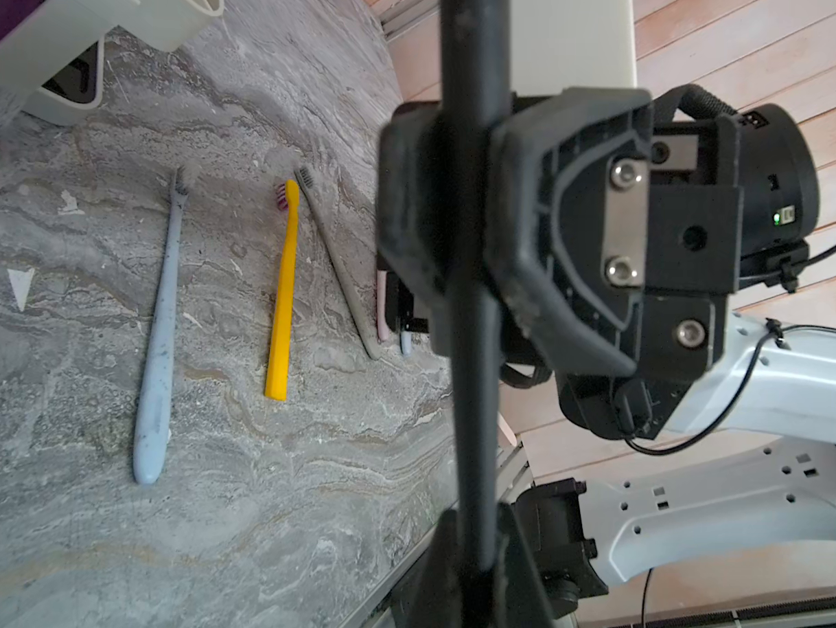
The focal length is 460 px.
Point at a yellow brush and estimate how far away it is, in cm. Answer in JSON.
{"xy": [289, 194], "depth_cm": 38.7}
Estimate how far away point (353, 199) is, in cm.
50.7
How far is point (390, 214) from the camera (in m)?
0.05
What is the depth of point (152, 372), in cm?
24.4
